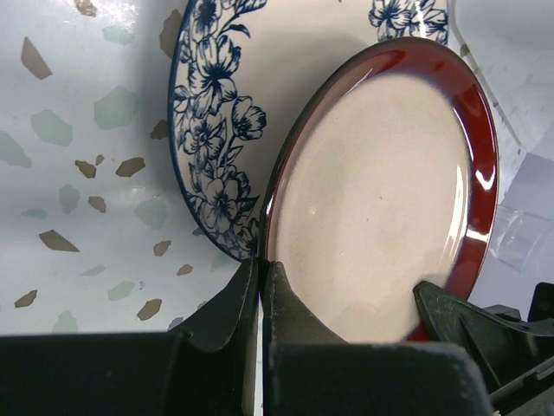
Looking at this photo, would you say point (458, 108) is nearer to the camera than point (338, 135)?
no

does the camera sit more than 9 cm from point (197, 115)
yes

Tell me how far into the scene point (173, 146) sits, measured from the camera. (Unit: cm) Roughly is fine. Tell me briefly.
Estimated at 14 cm.

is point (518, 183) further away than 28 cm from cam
yes

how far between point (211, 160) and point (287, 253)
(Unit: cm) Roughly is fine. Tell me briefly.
About 6 cm apart.

